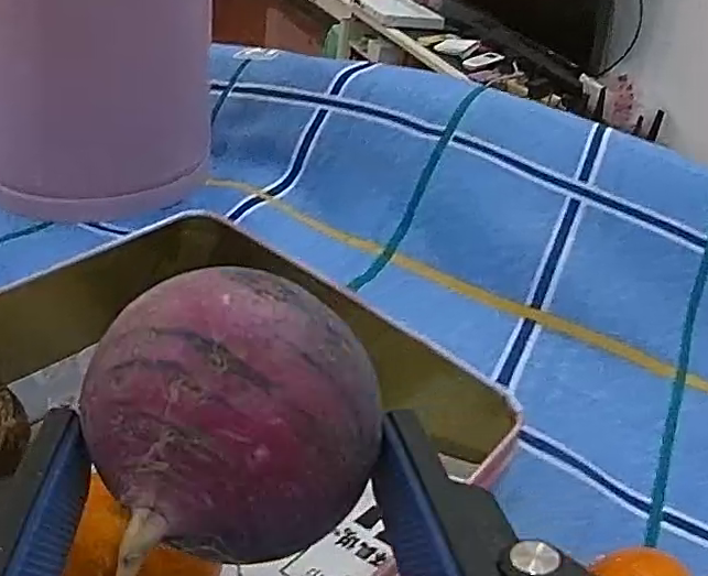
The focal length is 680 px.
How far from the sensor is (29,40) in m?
0.275

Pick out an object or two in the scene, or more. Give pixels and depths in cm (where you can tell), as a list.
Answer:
- orange [641, 573]
- big purple radish [231, 413]: 9.4 cm

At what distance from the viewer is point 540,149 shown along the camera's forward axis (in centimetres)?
35.6

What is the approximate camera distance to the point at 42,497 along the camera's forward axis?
0.087 metres

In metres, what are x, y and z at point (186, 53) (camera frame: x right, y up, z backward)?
(-0.082, 0.119, -0.320)

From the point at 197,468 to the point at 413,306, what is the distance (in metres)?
0.220

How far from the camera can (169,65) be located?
31.2cm

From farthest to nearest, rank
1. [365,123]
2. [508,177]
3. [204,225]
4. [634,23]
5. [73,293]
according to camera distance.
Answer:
[634,23], [365,123], [508,177], [204,225], [73,293]

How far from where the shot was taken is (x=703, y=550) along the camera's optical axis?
214 mm

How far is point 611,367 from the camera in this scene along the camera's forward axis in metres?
0.288

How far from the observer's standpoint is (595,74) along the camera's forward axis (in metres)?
1.624

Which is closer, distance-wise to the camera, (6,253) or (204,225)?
(204,225)

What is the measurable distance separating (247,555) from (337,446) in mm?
22

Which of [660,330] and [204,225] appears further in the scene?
[660,330]

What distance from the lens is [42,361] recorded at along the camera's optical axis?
9.04 inches

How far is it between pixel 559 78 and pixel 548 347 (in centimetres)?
151.8

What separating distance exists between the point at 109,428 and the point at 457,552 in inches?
2.15

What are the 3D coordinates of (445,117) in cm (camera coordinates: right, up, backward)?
(5.3, 9.5, -37.2)
